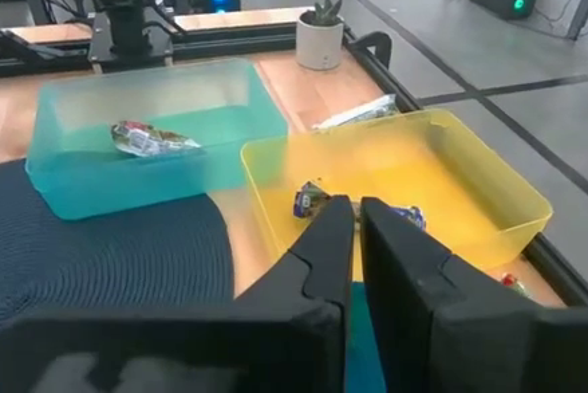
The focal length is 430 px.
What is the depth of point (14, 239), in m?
0.410
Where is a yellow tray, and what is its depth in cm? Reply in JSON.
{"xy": [410, 158], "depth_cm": 53.5}
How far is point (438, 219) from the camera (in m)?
0.465
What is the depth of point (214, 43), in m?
0.745
